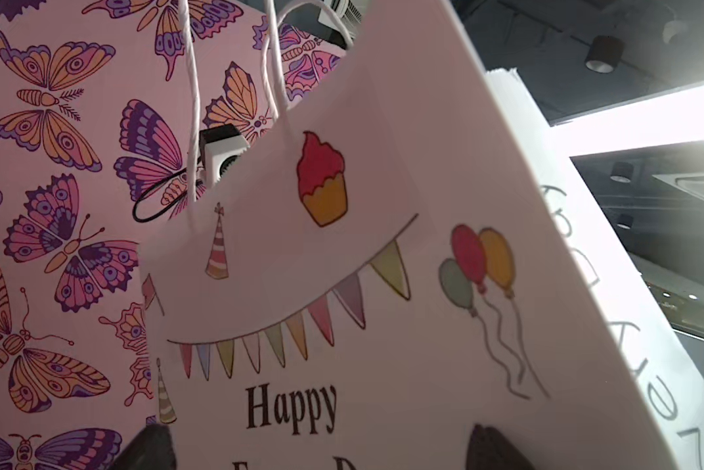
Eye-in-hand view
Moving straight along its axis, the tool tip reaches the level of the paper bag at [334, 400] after 0.020 m.
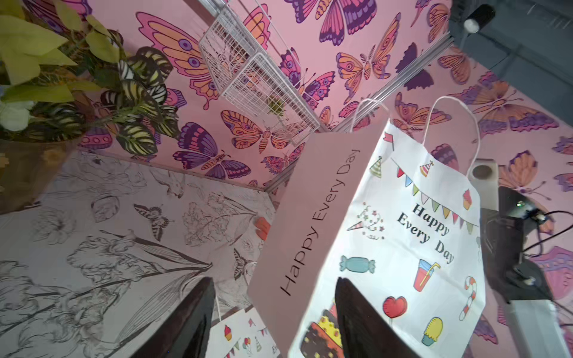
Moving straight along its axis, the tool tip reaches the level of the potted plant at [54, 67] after 0.206 m.
